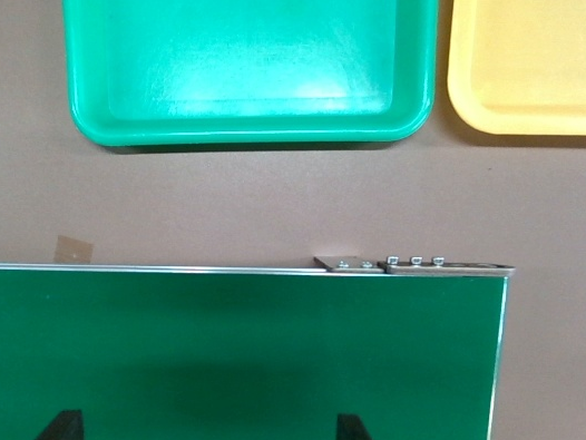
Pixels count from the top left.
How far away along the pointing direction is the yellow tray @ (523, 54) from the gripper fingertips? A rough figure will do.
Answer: 6 inches.
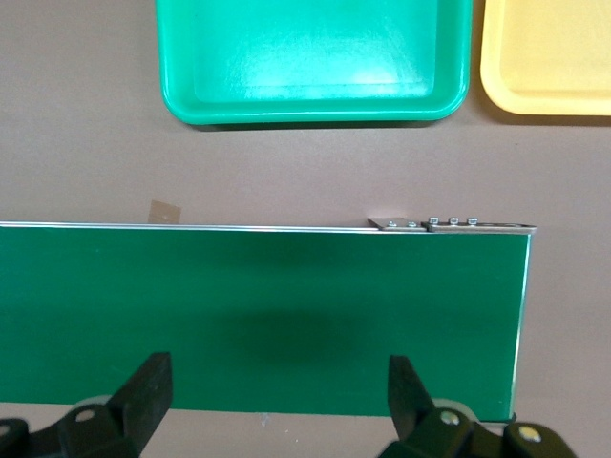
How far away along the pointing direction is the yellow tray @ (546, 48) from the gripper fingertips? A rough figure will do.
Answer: 7 inches.
